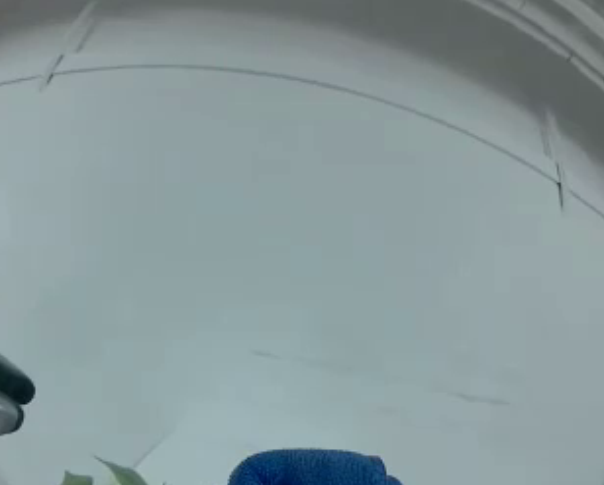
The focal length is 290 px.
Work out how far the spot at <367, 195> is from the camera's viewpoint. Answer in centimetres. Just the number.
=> 105.1
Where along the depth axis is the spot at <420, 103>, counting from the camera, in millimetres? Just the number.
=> 1247
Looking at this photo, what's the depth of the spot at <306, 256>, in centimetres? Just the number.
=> 94.7
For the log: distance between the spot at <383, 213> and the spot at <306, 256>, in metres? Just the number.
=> 0.309
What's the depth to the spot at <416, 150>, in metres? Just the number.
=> 1.152
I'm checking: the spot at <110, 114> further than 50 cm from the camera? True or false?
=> true
